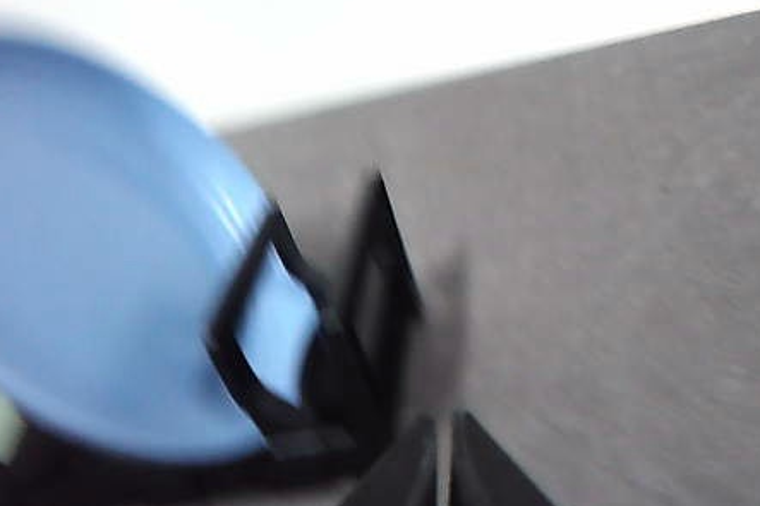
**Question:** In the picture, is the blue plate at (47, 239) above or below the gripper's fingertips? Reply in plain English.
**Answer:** The blue plate at (47, 239) appears above the gripper's fingertips in the picture.

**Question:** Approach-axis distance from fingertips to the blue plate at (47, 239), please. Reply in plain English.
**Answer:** The along-axis distance from the fingertips to the blue plate at (47, 239) works out to 7 inches.

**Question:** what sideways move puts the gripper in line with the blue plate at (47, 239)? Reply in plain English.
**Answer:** The left/right displacement of the blue plate at (47, 239) relative to the tool tip is 6 inches left.

